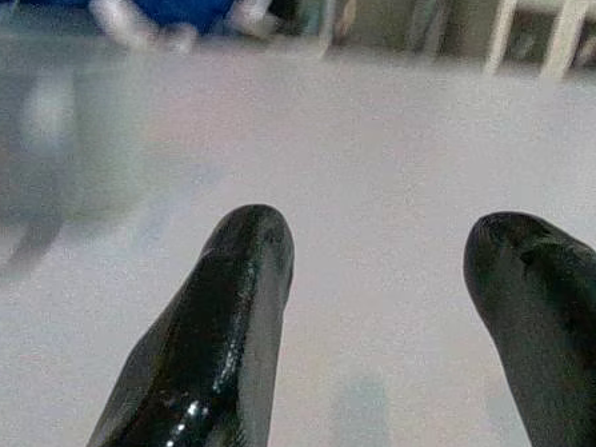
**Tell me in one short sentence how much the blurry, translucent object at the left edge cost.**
I can't tell its price from the photo.

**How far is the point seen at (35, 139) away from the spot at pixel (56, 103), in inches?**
Best guess: 0.8 inches.

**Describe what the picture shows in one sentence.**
Two shiny black gripper fingers reach over a pale tabletop, with a blurry, translucent greenish-grey object at the left and an indistinct background with something blue at the top.

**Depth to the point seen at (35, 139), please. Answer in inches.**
It's 9.3 inches away.

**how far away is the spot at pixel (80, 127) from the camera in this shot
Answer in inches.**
9.3 inches or so.

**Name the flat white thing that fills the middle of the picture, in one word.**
Table

